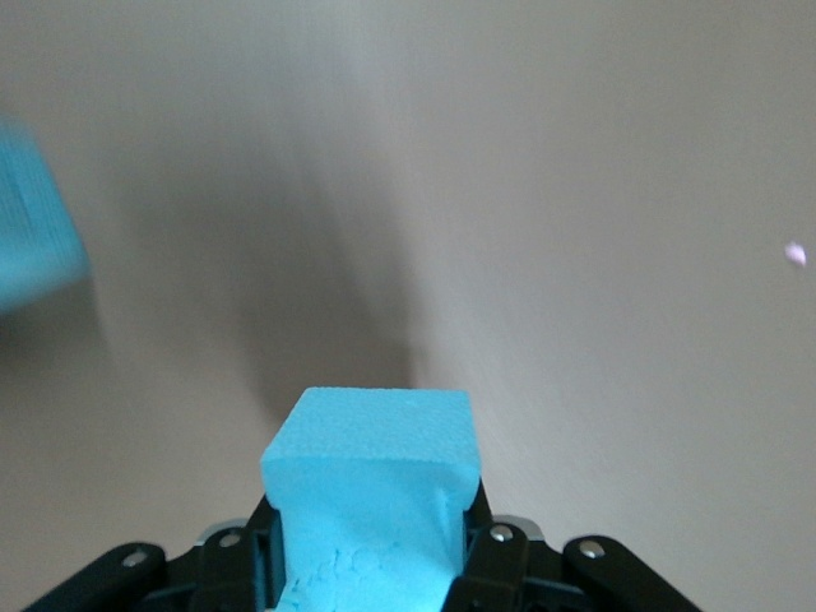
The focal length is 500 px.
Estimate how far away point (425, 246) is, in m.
0.241
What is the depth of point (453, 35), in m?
0.238
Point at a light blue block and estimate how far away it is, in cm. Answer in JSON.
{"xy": [370, 471], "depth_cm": 12.4}
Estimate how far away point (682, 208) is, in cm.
24.8
